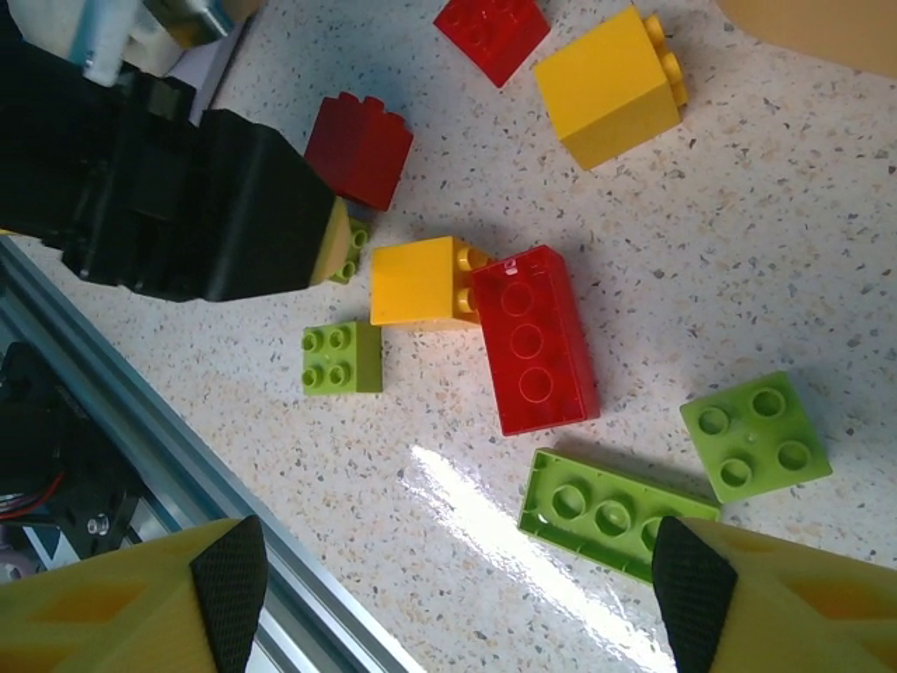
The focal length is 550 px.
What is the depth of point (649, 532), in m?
0.183
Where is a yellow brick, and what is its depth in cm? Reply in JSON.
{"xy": [611, 87], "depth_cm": 18.1}
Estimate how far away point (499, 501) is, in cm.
22.1
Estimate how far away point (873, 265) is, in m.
0.166
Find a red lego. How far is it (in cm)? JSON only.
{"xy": [540, 363], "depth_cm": 19.4}
